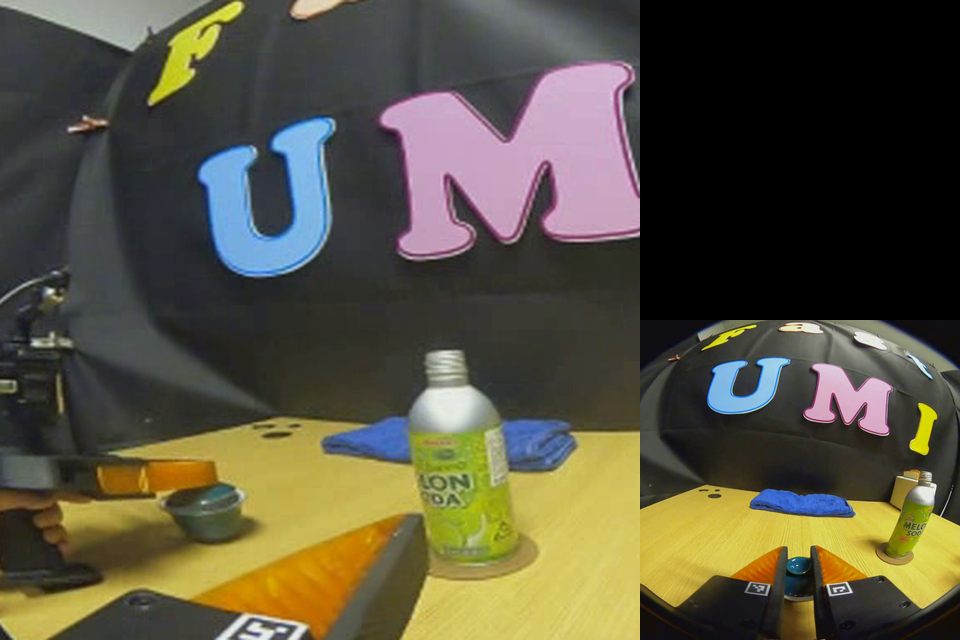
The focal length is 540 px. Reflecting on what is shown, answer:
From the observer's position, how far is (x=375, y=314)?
33.71 inches

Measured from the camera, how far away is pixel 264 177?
38.74 inches

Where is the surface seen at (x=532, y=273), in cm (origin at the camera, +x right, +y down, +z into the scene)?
(28.3, -7.7, 69.3)

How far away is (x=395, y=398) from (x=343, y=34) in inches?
29.09

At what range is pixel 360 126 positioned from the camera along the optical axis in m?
0.854

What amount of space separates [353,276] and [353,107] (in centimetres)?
32.4

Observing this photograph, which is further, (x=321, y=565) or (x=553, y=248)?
(x=553, y=248)

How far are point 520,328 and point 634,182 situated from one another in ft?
0.911

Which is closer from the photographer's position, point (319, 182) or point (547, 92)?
point (547, 92)

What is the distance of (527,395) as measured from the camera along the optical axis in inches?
28.03

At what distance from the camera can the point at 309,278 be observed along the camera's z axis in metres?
0.931

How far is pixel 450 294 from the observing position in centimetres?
77.1

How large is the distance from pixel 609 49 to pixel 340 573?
2.586ft

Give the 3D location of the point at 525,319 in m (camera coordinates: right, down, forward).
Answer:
(0.280, -0.004, 0.705)

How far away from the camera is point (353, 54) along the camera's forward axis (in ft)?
2.827

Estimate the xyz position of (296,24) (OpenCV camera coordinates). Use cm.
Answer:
(-11.3, -66.5, 95.4)

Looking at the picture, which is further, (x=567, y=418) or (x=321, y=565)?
(x=567, y=418)

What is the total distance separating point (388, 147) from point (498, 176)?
0.651 feet

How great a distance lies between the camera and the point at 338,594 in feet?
0.343

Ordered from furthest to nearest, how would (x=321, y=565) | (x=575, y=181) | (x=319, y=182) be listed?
(x=319, y=182) > (x=575, y=181) > (x=321, y=565)

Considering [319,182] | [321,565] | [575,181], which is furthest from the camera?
[319,182]

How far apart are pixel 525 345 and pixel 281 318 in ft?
1.462

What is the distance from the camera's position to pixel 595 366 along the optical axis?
0.646 metres
